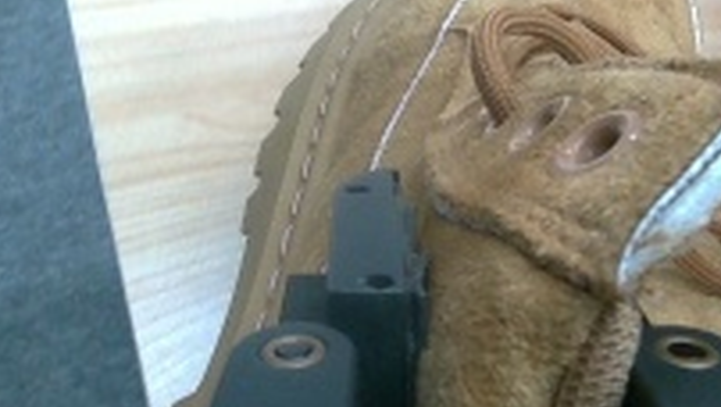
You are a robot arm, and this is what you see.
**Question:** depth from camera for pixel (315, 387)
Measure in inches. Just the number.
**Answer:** 2.8

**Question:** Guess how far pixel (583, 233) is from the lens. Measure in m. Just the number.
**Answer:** 0.079

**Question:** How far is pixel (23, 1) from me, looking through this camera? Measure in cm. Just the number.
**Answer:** 105.0

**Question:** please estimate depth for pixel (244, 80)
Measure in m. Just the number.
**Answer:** 0.289

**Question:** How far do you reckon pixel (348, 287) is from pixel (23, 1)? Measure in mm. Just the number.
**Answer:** 1094

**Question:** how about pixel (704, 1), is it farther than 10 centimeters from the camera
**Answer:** yes

